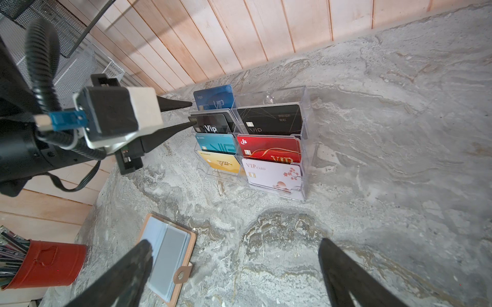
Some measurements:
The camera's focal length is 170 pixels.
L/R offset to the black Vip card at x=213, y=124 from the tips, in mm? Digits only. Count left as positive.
31
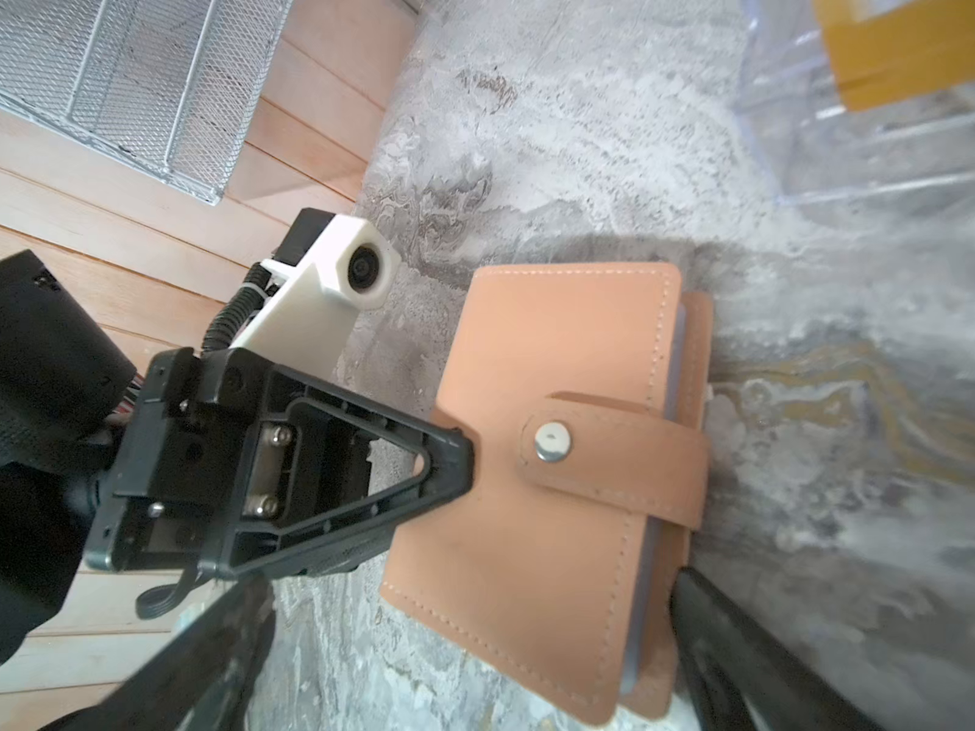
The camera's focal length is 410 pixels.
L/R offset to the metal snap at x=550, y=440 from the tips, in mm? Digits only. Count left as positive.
-22
